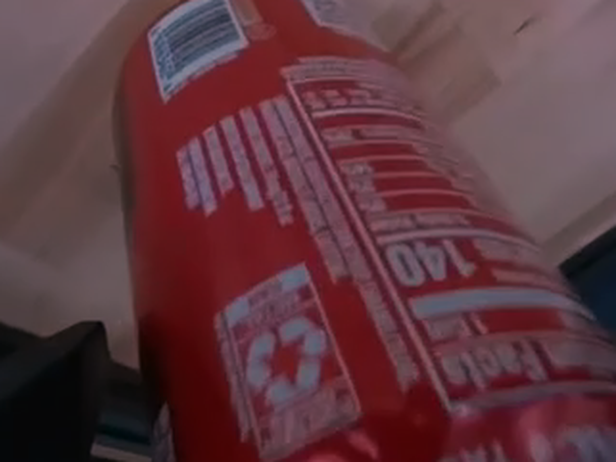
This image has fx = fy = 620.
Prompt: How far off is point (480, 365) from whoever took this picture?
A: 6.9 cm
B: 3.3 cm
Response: A

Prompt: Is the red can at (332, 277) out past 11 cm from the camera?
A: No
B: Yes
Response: A

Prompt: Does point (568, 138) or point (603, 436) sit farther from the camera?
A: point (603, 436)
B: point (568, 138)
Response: B

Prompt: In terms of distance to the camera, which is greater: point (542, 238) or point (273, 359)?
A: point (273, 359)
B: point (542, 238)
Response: B

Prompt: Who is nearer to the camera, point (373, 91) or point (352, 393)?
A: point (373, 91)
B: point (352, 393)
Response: B

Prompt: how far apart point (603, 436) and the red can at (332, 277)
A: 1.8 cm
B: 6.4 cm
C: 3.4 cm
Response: C

